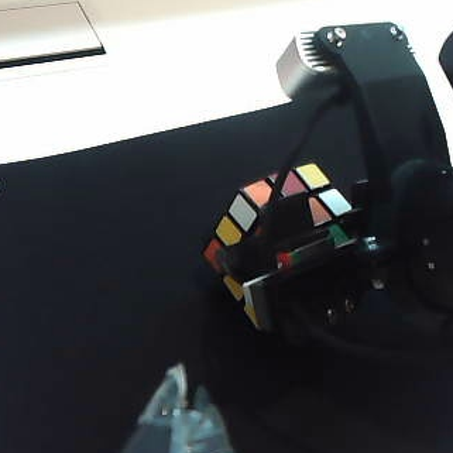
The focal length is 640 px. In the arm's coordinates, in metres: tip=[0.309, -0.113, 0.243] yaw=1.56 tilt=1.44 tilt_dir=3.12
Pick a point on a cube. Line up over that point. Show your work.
Cube: pixel (244, 212)
Spot straight below the gripper: below the image
Offset right in the image ≈ 0.013 m
Offset up in the image ≈ 0.185 m
Image right, in the arm's axes = (cos(yaw), sin(yaw)) = (cos(1.56), sin(1.56)) = (0.011, 1.000)
Image up, in the arm's axes = (-sin(yaw), cos(yaw)) = (-1.000, 0.011)
Move = offset right · image right + offset up · image up = 0.013 · (0.011, 1.000) + 0.185 · (-1.000, 0.011) = (-0.185, 0.015) m
New position = tip + move = (0.309, -0.113) + (-0.185, 0.015) = (0.124, -0.098) m
Distance to move = √((-0.185)² + 0.015²) = 0.186 m
Lined up before moving (within 0.02 m)? 0.186 ≥ 0.02, so no
